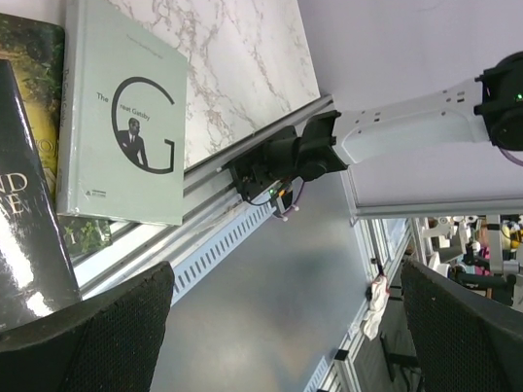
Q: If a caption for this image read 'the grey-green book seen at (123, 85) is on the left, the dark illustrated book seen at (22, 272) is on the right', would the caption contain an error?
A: yes
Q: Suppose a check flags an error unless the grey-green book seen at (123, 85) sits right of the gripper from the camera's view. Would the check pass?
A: no
